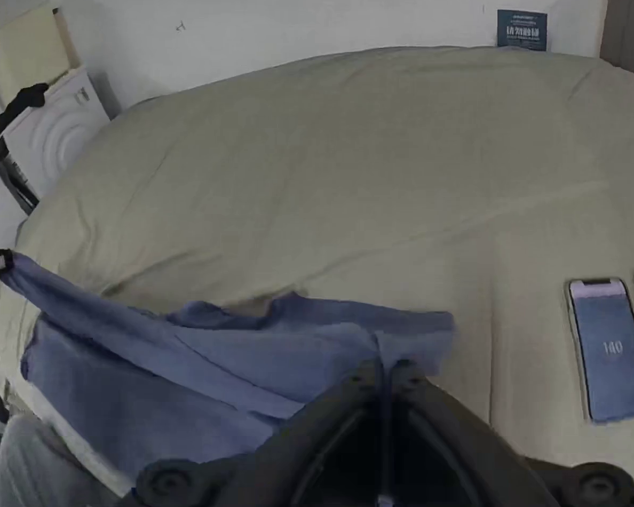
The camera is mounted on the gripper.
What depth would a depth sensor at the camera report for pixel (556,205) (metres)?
0.271 m
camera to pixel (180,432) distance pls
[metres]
0.250 m
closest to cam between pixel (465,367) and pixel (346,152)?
Pixel (465,367)
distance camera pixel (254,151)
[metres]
0.521 m
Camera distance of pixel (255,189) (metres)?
0.447 m
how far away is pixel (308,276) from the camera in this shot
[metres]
0.323 m
